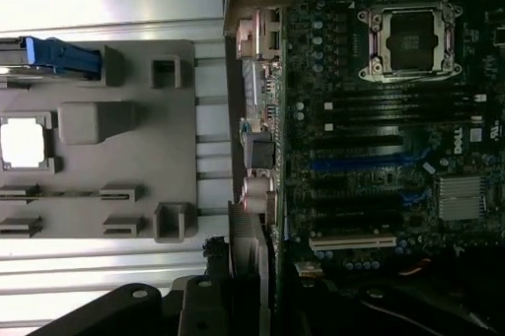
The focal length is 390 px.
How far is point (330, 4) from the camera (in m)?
0.375
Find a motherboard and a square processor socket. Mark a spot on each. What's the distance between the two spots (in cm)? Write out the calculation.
Motherboard: pixel (399, 99), depth ≈ 38.5 cm
Square processor socket: pixel (410, 36), depth ≈ 37.7 cm
Difference across the image ≈ 6.0 cm
Depth difference = 38.5 - 37.7 = 0.8 cm
Straight-line distance = sqrt(difference across the image^2 + depth difference^2) = sqrt(6.0^2 + 0.8^2) = 6.1 cm
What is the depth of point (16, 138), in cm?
39.1
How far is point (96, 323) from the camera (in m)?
0.086
